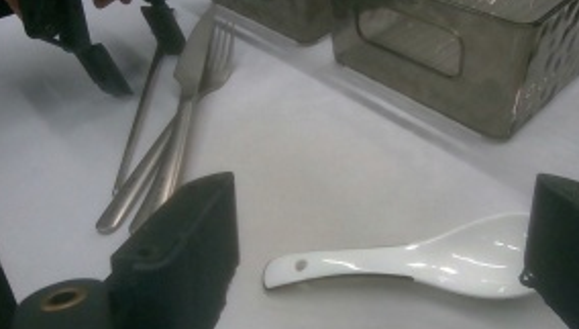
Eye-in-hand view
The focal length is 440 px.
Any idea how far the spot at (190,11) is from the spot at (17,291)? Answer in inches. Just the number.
11.7

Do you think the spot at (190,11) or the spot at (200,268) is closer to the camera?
spot at (200,268)

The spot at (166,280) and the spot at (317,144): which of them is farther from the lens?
spot at (317,144)

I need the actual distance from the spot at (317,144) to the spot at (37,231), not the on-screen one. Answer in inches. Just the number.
6.5

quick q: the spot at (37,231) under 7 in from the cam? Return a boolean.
false

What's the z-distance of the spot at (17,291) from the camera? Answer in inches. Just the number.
9.3

